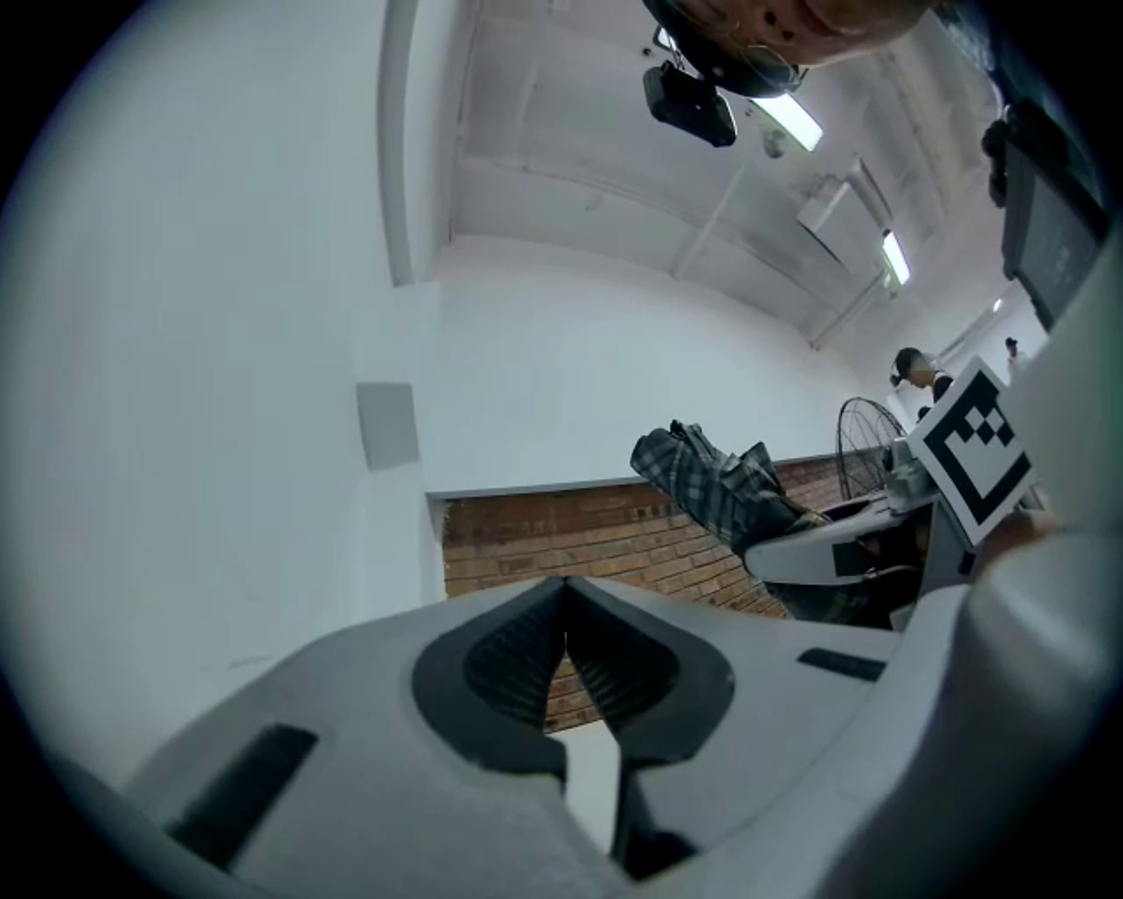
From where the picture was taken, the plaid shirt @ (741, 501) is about 16.0 centimetres away.
